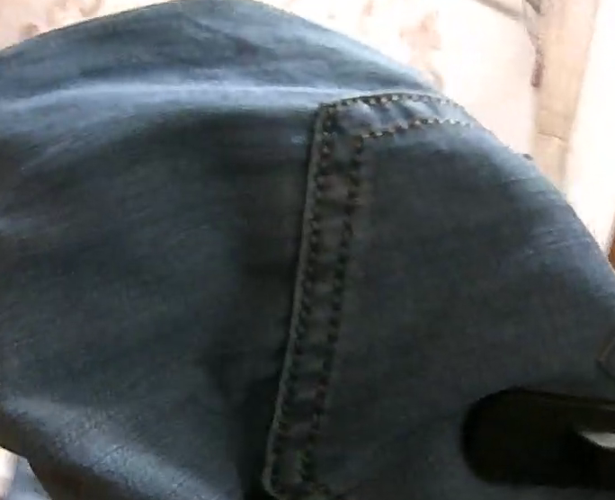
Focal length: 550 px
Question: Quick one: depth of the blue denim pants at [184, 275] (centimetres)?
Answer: Maybe 10.3 centimetres.

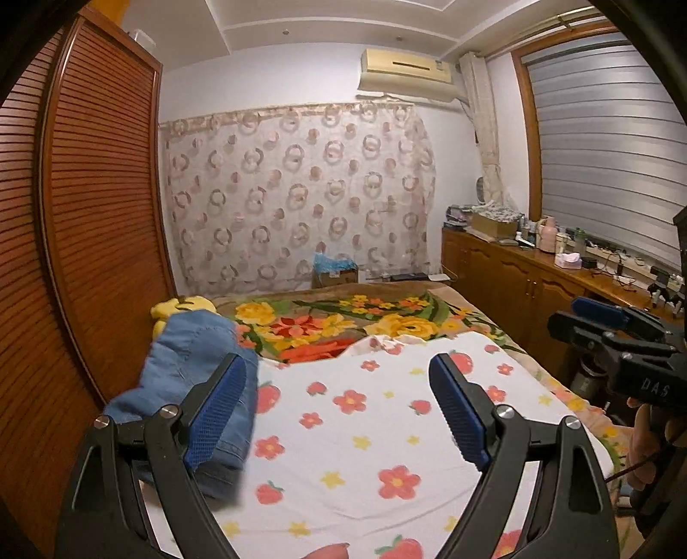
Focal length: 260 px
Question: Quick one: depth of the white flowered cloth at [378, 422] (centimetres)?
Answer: Maybe 35.5 centimetres.

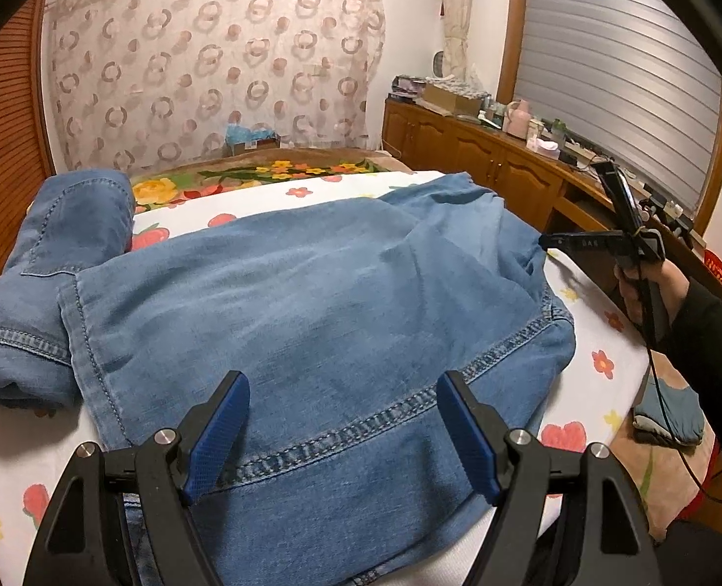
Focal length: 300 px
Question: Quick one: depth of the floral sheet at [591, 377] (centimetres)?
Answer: Maybe 20.5 centimetres.

